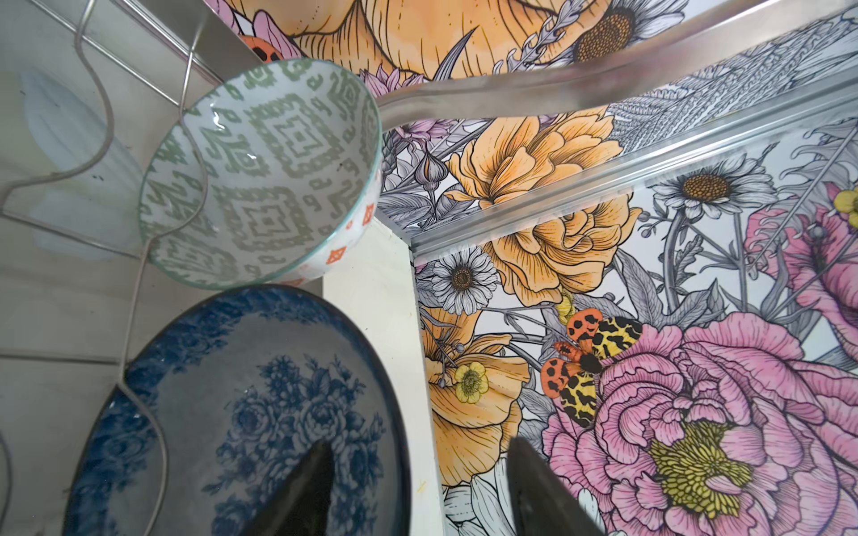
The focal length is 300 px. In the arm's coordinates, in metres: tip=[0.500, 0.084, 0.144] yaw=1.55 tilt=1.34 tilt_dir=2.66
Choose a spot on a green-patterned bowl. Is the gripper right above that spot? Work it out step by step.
Green-patterned bowl: at (260, 171)
Where the gripper would land: (227, 469)
Error right in the image ≈ -0.037 m (measured in the arm's xy plane; from this camera angle, the point appears right of the landing spot)
Error up in the image ≈ 0.142 m
Image right, in the arm's axes = (cos(yaw), sin(yaw)) = (cos(1.55), sin(1.55)) = (0.021, 1.000)
Image up, in the arm's axes = (-sin(yaw), cos(yaw)) = (-1.000, 0.021)
Move = error right * image right + error up * image up = -0.037 * (0.021, 1.000) + 0.142 * (-1.000, 0.021) = (-0.143, -0.034) m
Goal = tip + move = (0.500, 0.084) + (-0.143, -0.034) = (0.357, 0.050) m
Length of the move = sqrt((-0.143)^2 + (-0.034)^2) = 0.147 m
Lined up (within 0.02 m)? 0.147 >= 0.02, so no
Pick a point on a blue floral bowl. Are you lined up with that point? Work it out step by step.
Blue floral bowl: at (241, 418)
Where the gripper would land: (227, 469)
Error right in the image ≈ -0.002 m
Error up in the image ≈ 0.019 m
Image right, in the arm's axes = (cos(yaw), sin(yaw)) = (cos(1.55), sin(1.55)) = (0.021, 1.000)
Image up, in the arm's axes = (-sin(yaw), cos(yaw)) = (-1.000, 0.021)
Move = error right * image right + error up * image up = -0.002 * (0.021, 1.000) + 0.019 * (-1.000, 0.021) = (-0.019, -0.002) m
Goal = tip + move = (0.500, 0.084) + (-0.019, -0.002) = (0.481, 0.082) m
Length of the move = sqrt((-0.019)^2 + (-0.002)^2) = 0.019 m
Lined up (within 0.02 m)? 0.019 < 0.02, so yes
